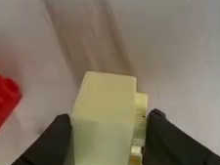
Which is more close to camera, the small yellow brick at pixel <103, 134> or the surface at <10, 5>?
The small yellow brick at pixel <103, 134> is in front.

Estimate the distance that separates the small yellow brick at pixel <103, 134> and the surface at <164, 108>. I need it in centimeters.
That's roughly 4.4 cm.

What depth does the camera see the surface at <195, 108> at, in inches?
Its depth is about 5.3 in.

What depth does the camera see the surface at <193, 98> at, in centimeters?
That's 13.3 cm.

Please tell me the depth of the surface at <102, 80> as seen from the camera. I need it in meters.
The camera is 0.116 m from the surface at <102, 80>.

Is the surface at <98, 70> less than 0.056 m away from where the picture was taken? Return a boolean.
false

